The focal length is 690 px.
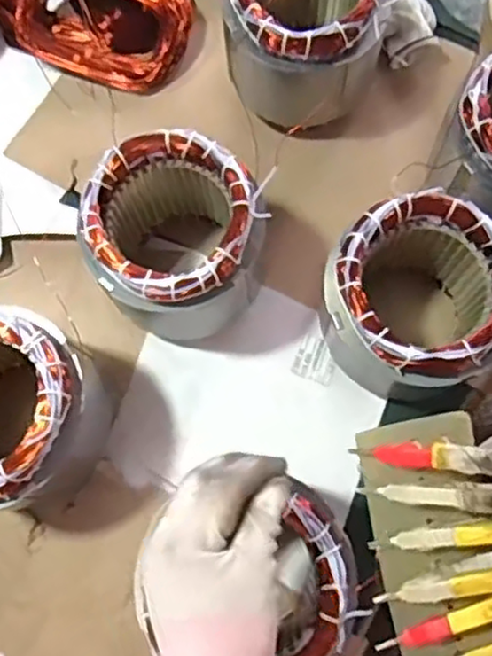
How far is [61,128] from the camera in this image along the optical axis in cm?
74.7

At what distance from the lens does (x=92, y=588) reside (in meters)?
0.659

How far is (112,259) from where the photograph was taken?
1.778ft

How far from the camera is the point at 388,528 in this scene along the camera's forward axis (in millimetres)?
442

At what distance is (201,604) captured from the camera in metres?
0.391

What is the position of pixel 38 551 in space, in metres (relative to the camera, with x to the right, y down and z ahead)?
(-0.189, 0.202, 0.655)

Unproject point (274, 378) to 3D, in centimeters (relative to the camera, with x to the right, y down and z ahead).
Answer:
(2.8, 4.8, 68.8)

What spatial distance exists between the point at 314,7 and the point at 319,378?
15.44 inches

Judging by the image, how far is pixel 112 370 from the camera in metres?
0.692

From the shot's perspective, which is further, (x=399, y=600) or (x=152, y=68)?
(x=152, y=68)

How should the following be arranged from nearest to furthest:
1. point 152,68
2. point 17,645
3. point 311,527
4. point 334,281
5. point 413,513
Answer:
point 413,513 → point 311,527 → point 334,281 → point 17,645 → point 152,68

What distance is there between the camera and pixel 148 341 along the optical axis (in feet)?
2.263

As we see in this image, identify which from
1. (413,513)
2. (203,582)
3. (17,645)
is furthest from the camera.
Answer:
(17,645)

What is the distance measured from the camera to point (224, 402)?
2.244 feet

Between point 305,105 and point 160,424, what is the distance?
0.349m

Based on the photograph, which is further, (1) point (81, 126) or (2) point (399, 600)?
(1) point (81, 126)

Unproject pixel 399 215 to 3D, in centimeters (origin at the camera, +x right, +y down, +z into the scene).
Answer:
(12.3, -9.0, 54.5)

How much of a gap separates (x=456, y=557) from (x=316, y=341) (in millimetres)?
284

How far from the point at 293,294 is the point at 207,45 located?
0.314 m

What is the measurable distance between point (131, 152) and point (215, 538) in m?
0.323

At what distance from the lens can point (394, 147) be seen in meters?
0.739

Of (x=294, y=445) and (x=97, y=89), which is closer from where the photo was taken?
(x=294, y=445)

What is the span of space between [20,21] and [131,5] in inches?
4.81
